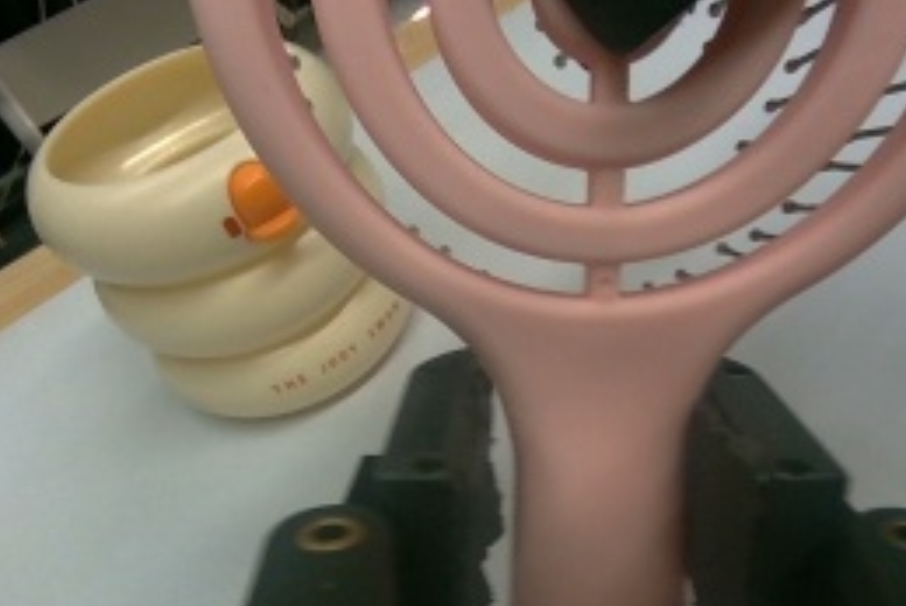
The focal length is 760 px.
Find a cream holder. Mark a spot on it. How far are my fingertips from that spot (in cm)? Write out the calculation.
Where the fingertips would meet: at (572, 439), depth ~ 11.4 cm
Cream holder: at (267, 327), depth ~ 23.8 cm
Forward = object depth - fingertip depth = 23.8 - 11.4 = 12.4 cm
Right of the fingertips ~ -8.5 cm
Down from the fingertips ~ -2.7 cm
Distance = sqrt(forward**2 + right**2 + down**2) = sqrt(12.4**2 + (-8.5)**2 + (-2.7)**2) = 15.3 cm
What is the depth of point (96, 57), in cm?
145.9
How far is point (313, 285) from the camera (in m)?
0.237
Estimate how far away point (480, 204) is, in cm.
7.4
